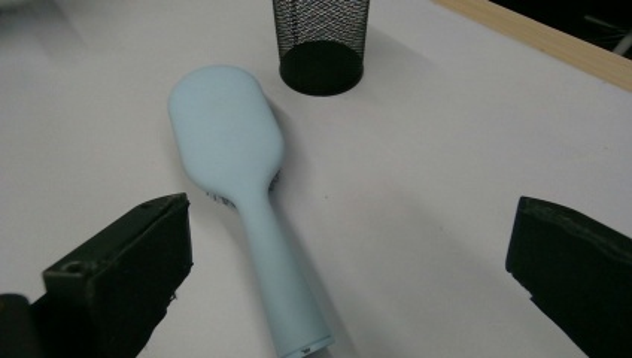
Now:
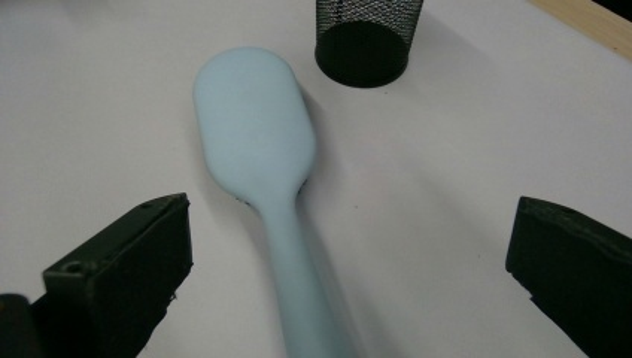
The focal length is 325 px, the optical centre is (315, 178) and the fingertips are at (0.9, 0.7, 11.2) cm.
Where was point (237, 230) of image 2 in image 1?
[217, 228]
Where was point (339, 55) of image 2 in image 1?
[300, 70]
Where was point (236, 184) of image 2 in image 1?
[212, 182]
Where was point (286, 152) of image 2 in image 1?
[257, 150]
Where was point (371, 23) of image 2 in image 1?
[326, 41]
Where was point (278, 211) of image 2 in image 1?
[253, 202]
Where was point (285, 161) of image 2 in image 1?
[256, 158]
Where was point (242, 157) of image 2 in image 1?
[216, 157]
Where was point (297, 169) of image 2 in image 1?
[267, 164]
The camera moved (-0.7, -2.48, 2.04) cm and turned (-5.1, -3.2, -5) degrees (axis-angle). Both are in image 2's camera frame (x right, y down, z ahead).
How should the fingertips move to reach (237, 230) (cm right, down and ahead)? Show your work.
In image 1: (217, 228)
Lens distortion: small
Corrected for the turn = (217, 228) rotated by (5.1, 3.2, 5) degrees = (235, 190)
Shift in y = 190 - 230 = -40 px
Pixels from centre = 190 - 178 = 12 px
Depth = (focal length * move down - pixels from centre * move ahead) / shift = (325 * (-2.48) - 12 * 2.04) / (-40) = (-806 - 24.48) / (-40) = -830.48 / (-40) = 20.8 cm
Right of the camera = (x - centre x) * depth / focal length = (237 - 315) * 20.8 / 325 = -5.0 cm
Down from the camera = (y - centre y) * depth / focal length = (230 - 178) * 20.8 / 325 = 3.3 cm
From the fingertips = (right, down, depth) - fingertips = (-5.0, 3.3, 20.8) - (0.9, 0.7, 11.2) = (-5.9, 2.6, 9.6) cm
Would the fingertips close on that exact spot? no
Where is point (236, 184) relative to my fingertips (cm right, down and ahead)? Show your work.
In image 1: (212, 182)
Lens distortion: small
Corrected for the turn = (212, 182) rotated by (5.1, 3.2, 5) degrees = (233, 145)
Shift in y = 145 - 184 = -39 px
Pixels from centre = 145 - 178 = -33 px
Depth = (focal length * move down - pixels from centre * move ahead) / shift = (325 * (-2.48) - (-33) * 2.04) / (-39) = (-806 - (-67.32)) / (-39) = -738.68 / (-39) = 18.9 cm
Right of the camera = (x - centre x) * depth / focal length = (236 - 315) * 18.9 / 325 = -4.6 cm
Down from the camera = (y - centre y) * depth / focal length = (184 - 178) * 18.9 / 325 = 0.3 cm
From the fingertips = (right, down, depth) - fingertips = (-4.6, 0.3, 18.9) - (0.9, 0.7, 11.2) = (-5.5, -0.4, 7.7) cm
Would the fingertips close on that exact spot? no
